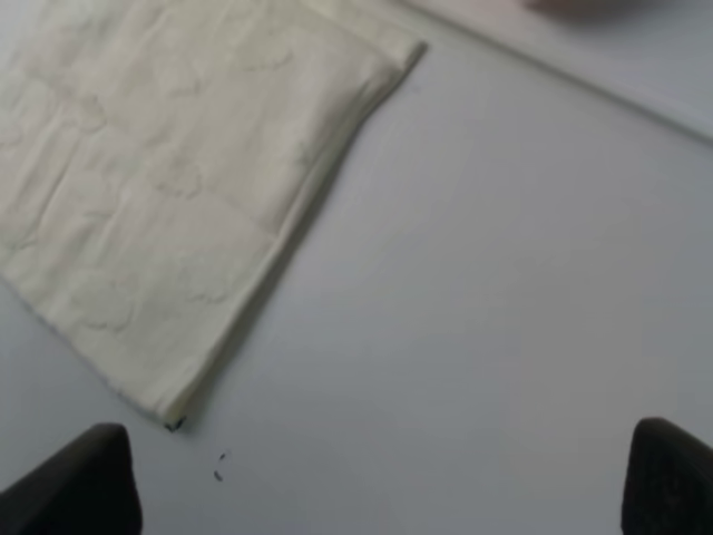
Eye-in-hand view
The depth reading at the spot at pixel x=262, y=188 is 14 inches.
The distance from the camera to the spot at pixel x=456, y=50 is 14 inches.
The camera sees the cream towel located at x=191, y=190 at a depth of 15 inches.
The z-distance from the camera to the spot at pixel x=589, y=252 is 12 inches.
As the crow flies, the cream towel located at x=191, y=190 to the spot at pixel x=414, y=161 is 5 inches.
